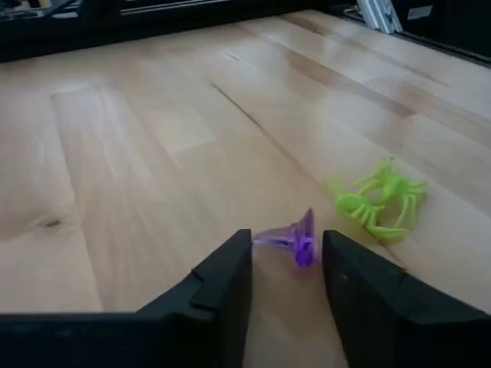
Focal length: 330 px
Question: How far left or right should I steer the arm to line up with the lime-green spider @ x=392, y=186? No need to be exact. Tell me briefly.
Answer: 41 mm right, roughly.

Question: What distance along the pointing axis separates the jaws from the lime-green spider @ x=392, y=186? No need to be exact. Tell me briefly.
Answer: 23 mm from the fingertips.

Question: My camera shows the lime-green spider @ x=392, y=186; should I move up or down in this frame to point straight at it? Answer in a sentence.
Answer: The gripper should go up.

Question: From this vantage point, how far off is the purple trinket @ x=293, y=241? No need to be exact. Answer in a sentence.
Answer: The depth is 115 mm.

